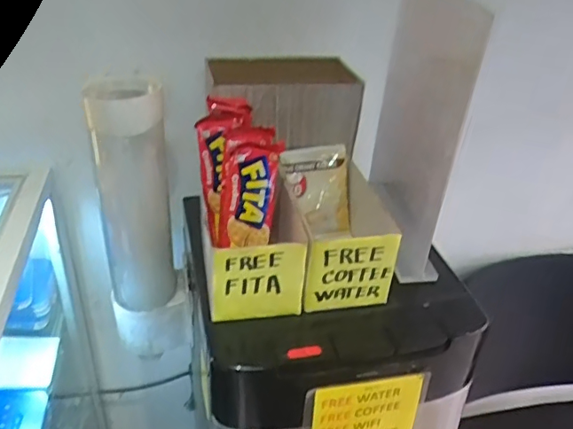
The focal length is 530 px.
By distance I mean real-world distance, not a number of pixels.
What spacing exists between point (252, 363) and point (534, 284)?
0.87m

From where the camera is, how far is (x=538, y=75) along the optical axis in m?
0.49

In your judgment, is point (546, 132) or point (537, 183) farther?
point (537, 183)

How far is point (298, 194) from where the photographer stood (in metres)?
0.68

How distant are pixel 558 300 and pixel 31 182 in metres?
1.11

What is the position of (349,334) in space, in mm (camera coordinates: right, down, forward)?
(66, 126, 556)

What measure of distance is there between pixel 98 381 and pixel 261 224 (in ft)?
1.96

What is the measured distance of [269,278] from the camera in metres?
0.54

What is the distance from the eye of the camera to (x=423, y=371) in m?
0.55

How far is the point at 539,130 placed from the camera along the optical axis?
707mm

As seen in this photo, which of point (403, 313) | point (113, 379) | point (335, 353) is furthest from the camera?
point (113, 379)

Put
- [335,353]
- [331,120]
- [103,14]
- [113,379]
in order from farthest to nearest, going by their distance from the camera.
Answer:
[113,379] > [103,14] > [331,120] > [335,353]

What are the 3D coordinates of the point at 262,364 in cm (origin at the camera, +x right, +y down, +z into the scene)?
(-2.3, 14.6, 51.4)

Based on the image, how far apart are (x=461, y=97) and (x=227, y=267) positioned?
1.074 ft

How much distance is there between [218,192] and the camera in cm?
60.3

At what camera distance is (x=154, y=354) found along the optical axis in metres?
0.72

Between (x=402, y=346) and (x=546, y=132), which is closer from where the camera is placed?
(x=402, y=346)

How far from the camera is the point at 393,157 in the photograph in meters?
0.83

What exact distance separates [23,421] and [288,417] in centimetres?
33.6

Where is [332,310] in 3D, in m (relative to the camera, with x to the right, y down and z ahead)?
(0.050, 0.105, 0.576)

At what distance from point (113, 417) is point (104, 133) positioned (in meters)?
0.75

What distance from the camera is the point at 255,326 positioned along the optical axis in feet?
1.79

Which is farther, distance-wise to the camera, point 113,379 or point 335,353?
point 113,379
